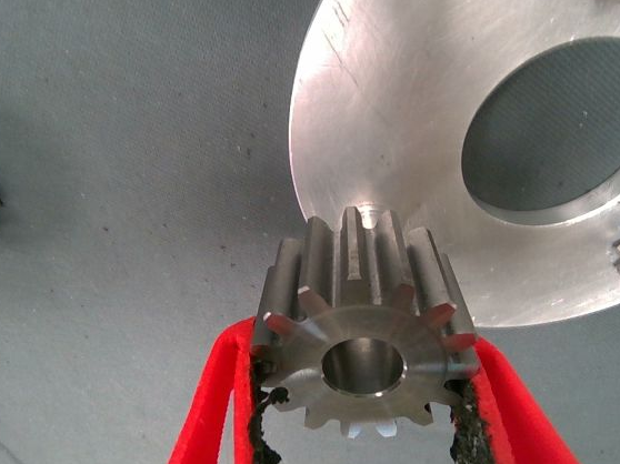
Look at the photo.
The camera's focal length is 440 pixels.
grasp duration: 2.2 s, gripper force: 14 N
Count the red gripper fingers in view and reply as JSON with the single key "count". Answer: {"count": 2}
closer one? the surface at (363, 134) / the surface at (175, 217) Answer: the surface at (363, 134)
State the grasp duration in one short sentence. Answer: The grasp duration is 2.2 s.
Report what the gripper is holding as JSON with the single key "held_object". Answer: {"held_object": "metal gear"}
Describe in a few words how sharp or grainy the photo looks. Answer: Fairly sharp, slightly grainy
How far is the plate at (413, 128) from me, looking through this camera? Roughly is fine. Answer: about 11 centimetres
